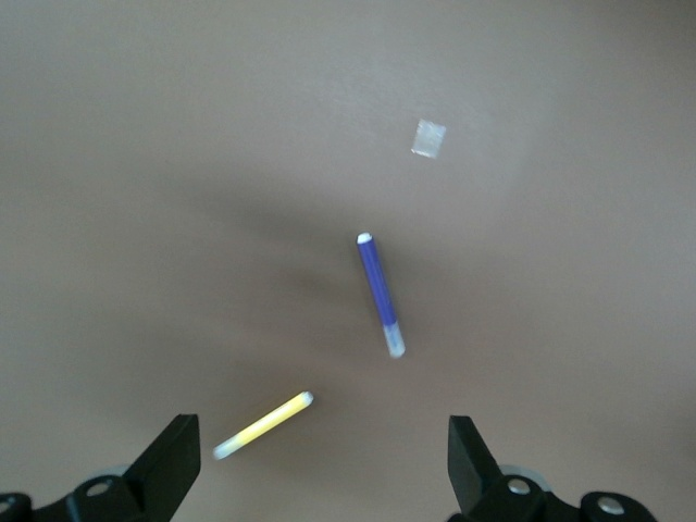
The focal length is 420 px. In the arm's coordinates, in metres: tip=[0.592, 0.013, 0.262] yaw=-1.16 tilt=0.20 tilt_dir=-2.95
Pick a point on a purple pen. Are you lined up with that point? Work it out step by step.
Purple pen: pixel (365, 244)
Going straight down, the gripper lands at: (352, 253)
Gap right in the image: about 0.014 m
Gap up in the image: about 0.010 m
Image right, in the arm's axes = (cos(yaw), sin(yaw)) = (cos(-1.16), sin(-1.16)) = (0.399, -0.917)
Image up, in the arm's axes = (-sin(yaw), cos(yaw)) = (0.917, 0.399)
Move = gap right * image right + gap up * image up = 0.014 * (0.399, -0.917) + 0.010 * (0.917, 0.399) = (0.015, -0.009) m
Target = tip + move = (0.592, 0.013) + (0.015, -0.009) = (0.607, 0.004) m
Length of the move = sqrt(0.015^2 + (-0.009)^2) = 0.017 m
Lined up (within 0.02 m)? 0.017 < 0.02, so yes
